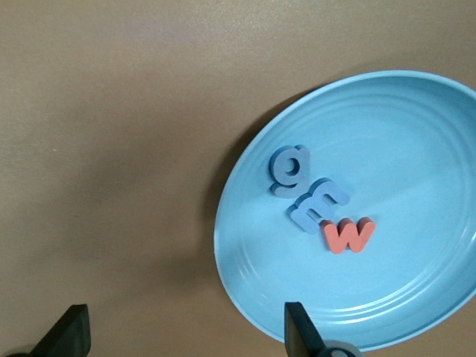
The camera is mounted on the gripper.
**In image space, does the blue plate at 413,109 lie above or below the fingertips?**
The blue plate at 413,109 appears above the fingertips in the photo.

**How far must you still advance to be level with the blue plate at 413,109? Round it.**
Approximately 0.05 meters.

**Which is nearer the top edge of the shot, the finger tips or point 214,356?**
The finger tips are nearer the top of the shot than point 214,356.

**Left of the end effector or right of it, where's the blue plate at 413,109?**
The answer is right.

